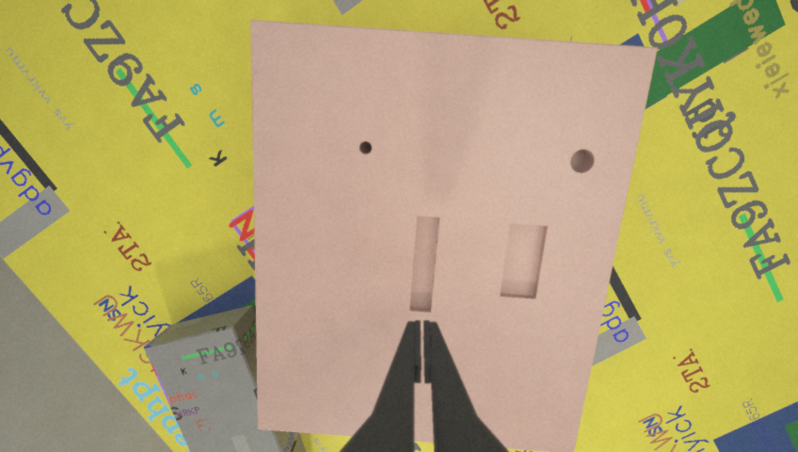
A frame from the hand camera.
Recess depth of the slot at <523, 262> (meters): 0.003
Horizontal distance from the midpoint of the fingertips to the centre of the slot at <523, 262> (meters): 0.041
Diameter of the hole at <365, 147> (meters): 0.004
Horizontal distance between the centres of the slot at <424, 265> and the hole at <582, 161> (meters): 0.067
